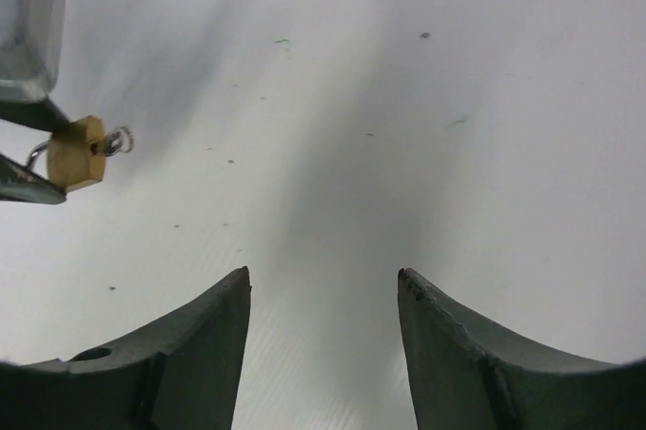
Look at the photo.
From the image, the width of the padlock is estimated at 1.3 inches.
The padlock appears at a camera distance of 8.5 inches.
